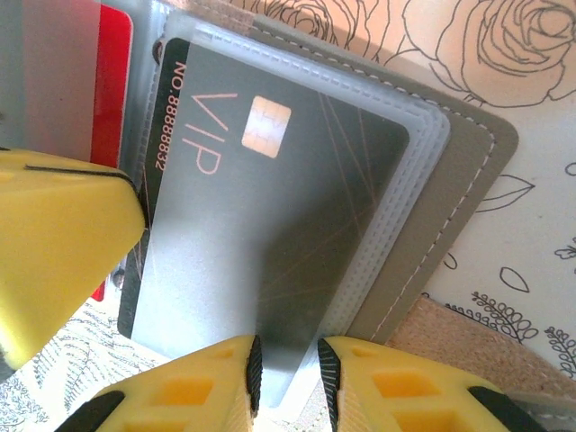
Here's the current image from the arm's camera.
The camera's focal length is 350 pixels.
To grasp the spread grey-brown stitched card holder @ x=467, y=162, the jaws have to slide right.
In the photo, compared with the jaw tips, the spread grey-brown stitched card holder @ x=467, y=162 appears higher.
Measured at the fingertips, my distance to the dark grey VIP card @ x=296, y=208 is 0.040 meters.
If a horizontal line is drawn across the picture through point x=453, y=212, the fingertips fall below it.
